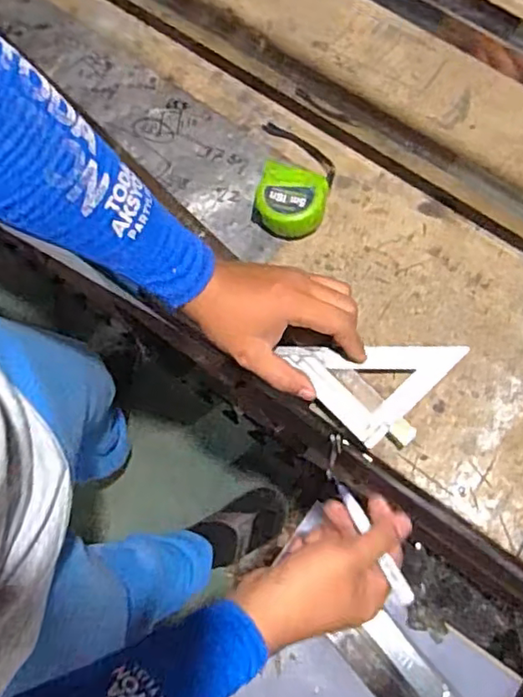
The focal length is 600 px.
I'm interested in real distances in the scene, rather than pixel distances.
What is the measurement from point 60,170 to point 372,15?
45.4cm

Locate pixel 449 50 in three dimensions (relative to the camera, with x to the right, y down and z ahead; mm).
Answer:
(211, -327, 655)

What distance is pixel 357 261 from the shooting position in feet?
1.931

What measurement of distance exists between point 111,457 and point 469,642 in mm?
784

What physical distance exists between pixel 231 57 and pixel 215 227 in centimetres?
18.1

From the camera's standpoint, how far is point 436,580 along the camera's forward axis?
45.97 inches

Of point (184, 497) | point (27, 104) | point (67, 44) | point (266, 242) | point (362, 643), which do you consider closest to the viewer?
point (27, 104)

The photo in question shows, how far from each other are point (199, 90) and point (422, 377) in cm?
39.4

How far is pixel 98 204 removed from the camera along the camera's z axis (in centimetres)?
44.1

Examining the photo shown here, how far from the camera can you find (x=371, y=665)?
113.6 centimetres

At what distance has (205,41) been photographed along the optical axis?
2.172 feet

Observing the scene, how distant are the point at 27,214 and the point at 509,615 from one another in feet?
3.651

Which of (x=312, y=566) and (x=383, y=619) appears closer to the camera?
(x=312, y=566)

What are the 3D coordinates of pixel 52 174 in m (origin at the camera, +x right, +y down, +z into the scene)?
(-0.125, -0.107, 0.415)

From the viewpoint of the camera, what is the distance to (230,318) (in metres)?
0.500

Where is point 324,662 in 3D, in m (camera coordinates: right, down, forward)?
(0.131, 0.629, 1.171)

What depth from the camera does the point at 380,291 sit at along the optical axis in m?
0.572

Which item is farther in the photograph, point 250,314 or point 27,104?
point 250,314

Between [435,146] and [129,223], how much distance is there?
0.291 metres

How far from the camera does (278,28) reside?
0.686 meters

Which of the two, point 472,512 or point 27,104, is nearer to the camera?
point 27,104

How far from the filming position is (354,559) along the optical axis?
425 mm

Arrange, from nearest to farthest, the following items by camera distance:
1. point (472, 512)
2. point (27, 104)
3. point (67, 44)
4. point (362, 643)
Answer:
point (27, 104), point (472, 512), point (67, 44), point (362, 643)
